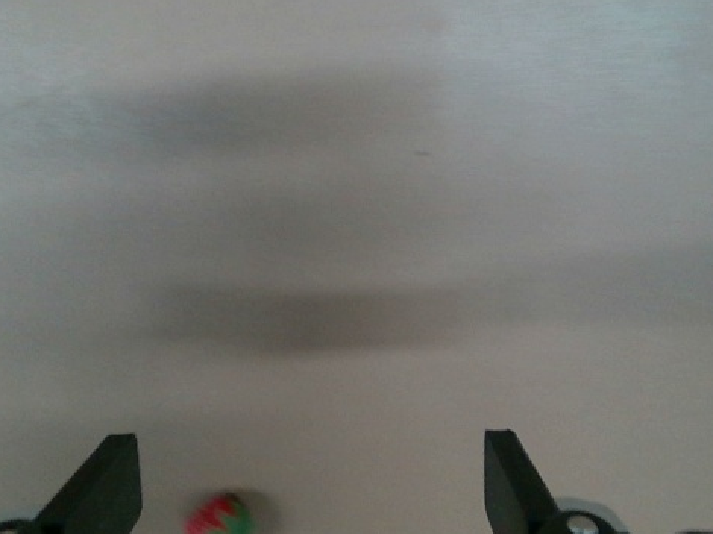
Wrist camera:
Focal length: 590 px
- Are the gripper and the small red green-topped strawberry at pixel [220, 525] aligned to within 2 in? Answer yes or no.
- no
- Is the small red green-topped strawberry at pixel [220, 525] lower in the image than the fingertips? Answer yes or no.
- yes
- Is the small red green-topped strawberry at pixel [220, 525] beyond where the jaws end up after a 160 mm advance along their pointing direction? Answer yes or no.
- no
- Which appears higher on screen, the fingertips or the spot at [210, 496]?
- the fingertips
